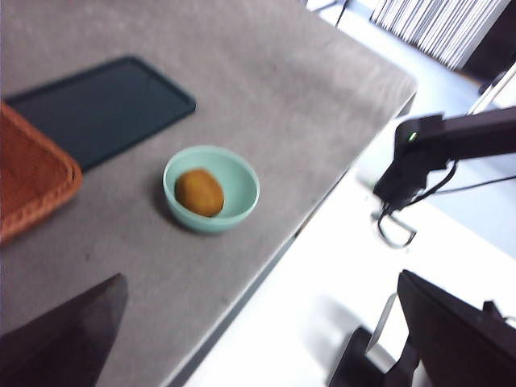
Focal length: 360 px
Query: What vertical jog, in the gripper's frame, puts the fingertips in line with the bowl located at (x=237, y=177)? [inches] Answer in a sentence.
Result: The gripper should go 3.3 inches down.
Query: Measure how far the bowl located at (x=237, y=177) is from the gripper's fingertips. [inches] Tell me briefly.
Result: 15.0 inches in a straight line.
